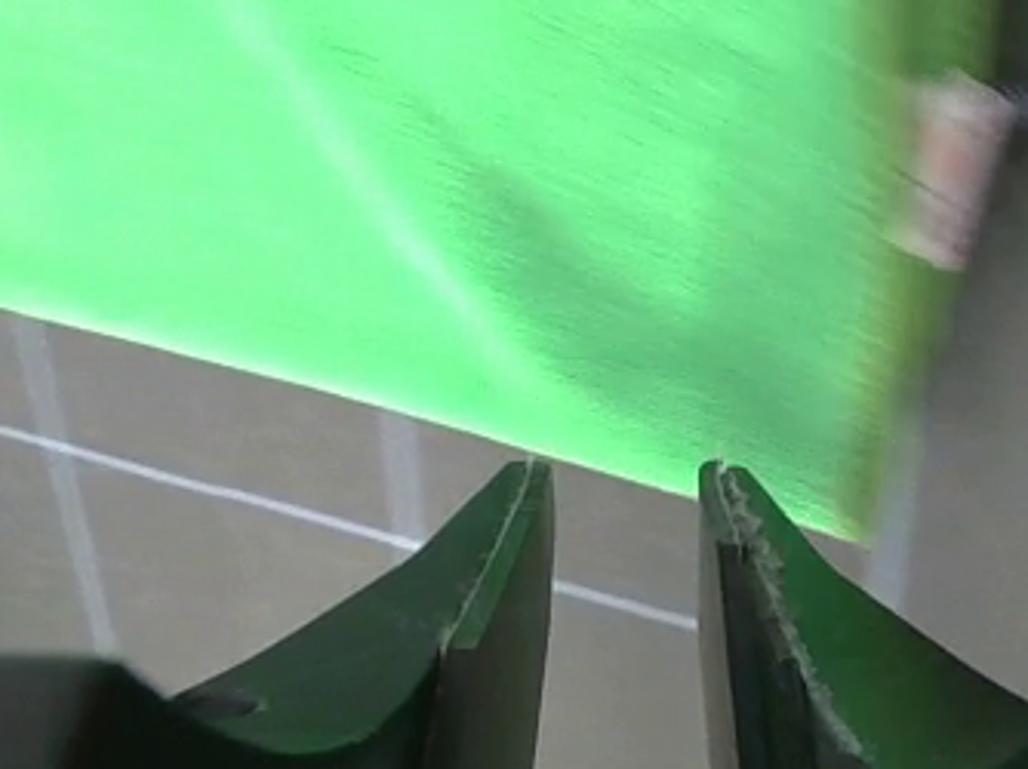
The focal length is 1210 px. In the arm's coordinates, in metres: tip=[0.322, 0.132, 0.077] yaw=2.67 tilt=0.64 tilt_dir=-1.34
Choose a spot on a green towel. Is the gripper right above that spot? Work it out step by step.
Green towel: pixel (407, 7)
Where the gripper would land: (744, 362)
Gap right in the picture ~ -0.060 m
Gap up in the picture ~ 0.049 m
Picture right, in the arm's axes = (cos(yaw), sin(yaw)) = (cos(2.67), sin(2.67)) = (-0.891, 0.454)
Picture up, in the arm's axes = (-sin(yaw), cos(yaw)) = (-0.454, -0.891)
Move = gap right * picture right + gap up * picture up = -0.060 * (-0.891, 0.454) + 0.049 * (-0.454, -0.891) = (0.031, -0.071) m
Target = tip + move = (0.322, 0.132) + (0.031, -0.071) = (0.353, 0.061) m
Distance to move = sqrt(0.031**2 + (-0.071)**2) = 0.077 m
Lined up (within 0.02 m)? 0.077 >= 0.02, so no
